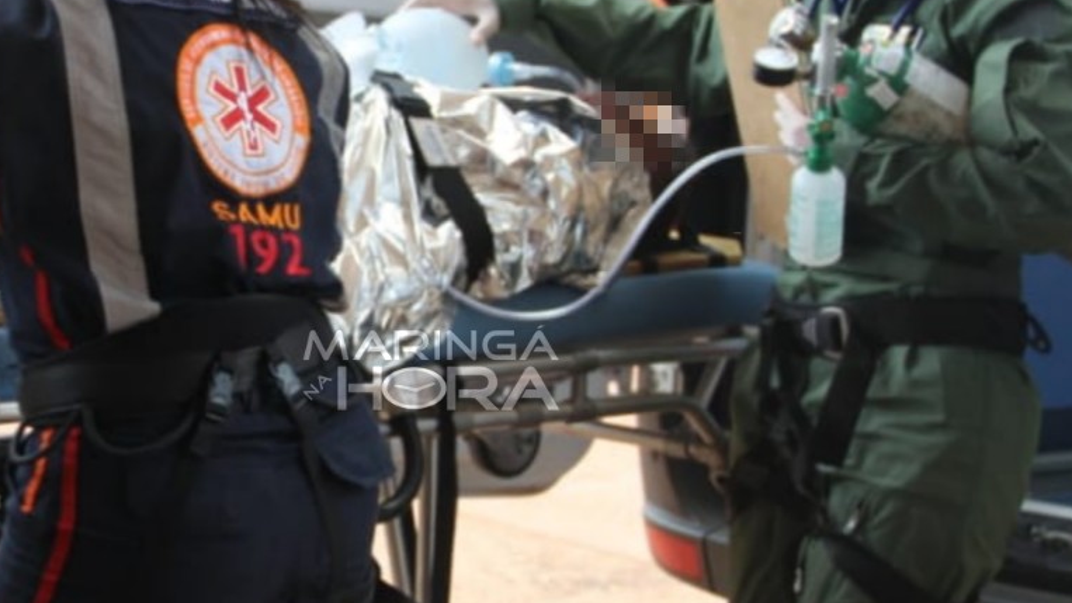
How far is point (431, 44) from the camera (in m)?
3.391
